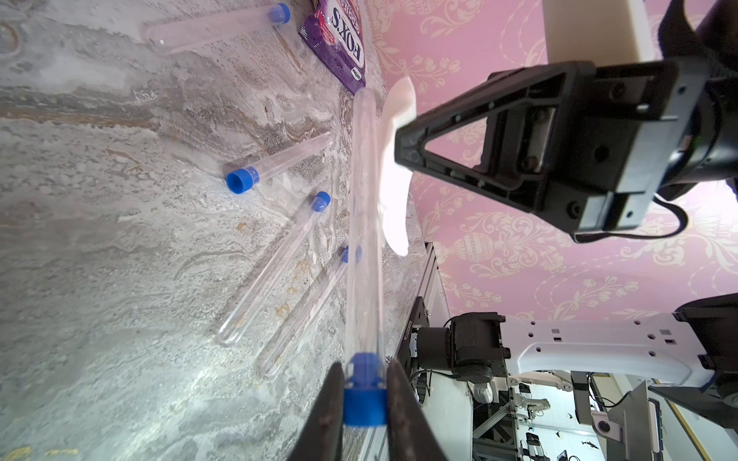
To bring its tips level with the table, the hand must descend 5 inches.
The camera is 7 inches above the table.
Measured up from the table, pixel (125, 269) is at 0 inches.
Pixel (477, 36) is 7 inches above the table.
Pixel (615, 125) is 9 inches above the table.
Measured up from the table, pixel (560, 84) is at 8 inches.
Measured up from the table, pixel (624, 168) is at 9 inches.
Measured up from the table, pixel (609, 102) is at 9 inches.
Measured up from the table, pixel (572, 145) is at 8 inches.
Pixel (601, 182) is 8 inches above the table.
